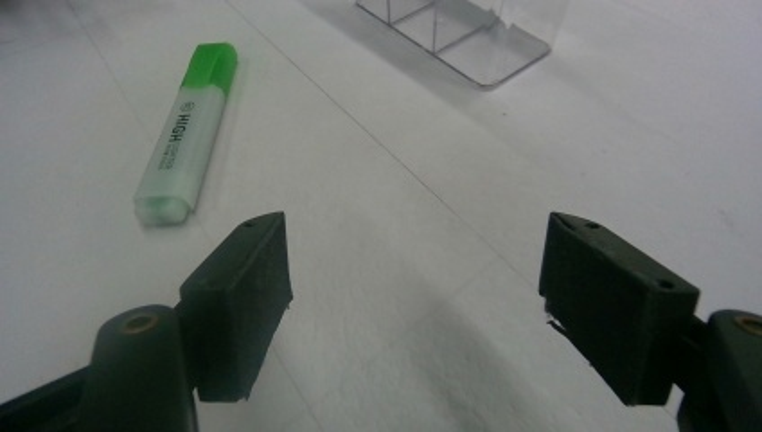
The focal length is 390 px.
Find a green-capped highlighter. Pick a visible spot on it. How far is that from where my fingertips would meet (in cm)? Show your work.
Where the fingertips would meet: pixel (411, 238), depth ≈ 11.2 cm
Green-capped highlighter: pixel (173, 177), depth ≈ 17.6 cm
Ahead = object depth - fingertip depth = 17.6 - 11.2 = 6.4 cm
Right of the fingertips ≈ -10.2 cm
Down from the fingertips ≈ -2.4 cm
Distance = √(ahead² + right² + down²) = √(6.4² + (-10.2)² + (-2.4)²) = 12.3 cm
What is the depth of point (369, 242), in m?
0.169
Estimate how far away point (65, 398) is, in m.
0.057
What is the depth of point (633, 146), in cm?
19.0
